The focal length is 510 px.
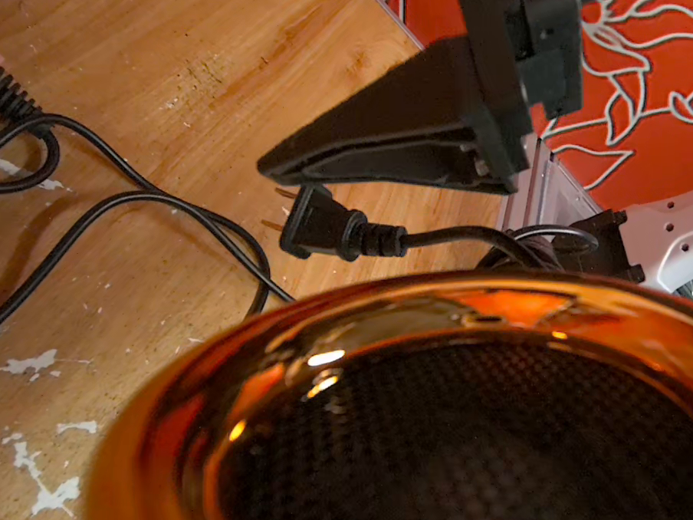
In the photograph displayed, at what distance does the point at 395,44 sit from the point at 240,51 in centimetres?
19.7

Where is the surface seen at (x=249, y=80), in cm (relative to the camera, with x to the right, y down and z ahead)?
(-6.7, -12.7, 41.7)

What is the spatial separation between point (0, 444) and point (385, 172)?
7.92 inches

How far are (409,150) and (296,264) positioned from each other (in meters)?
0.225

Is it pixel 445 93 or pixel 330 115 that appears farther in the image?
pixel 330 115

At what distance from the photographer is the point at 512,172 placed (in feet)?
0.489

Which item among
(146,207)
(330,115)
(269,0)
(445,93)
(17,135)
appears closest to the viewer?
(445,93)

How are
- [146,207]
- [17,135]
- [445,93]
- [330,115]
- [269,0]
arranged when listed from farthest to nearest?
[269,0] > [146,207] > [17,135] > [330,115] > [445,93]

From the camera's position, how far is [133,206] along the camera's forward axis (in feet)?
1.092

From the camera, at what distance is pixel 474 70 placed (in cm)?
13.4

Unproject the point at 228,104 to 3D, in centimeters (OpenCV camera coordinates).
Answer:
(-7.8, -10.4, 39.8)

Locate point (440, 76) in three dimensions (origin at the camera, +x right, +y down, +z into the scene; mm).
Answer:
(27, -49, 144)

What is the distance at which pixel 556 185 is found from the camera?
2.199 ft

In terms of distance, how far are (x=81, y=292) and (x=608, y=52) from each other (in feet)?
1.899

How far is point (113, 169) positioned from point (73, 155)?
0.019 metres

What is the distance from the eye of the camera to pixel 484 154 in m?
0.147

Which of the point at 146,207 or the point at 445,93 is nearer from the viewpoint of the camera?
the point at 445,93

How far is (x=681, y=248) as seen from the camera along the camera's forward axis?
1.169 ft

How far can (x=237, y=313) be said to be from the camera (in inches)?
13.43

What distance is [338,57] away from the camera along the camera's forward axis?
0.490 m

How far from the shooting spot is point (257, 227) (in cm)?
37.3

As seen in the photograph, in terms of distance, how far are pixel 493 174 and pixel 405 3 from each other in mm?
557
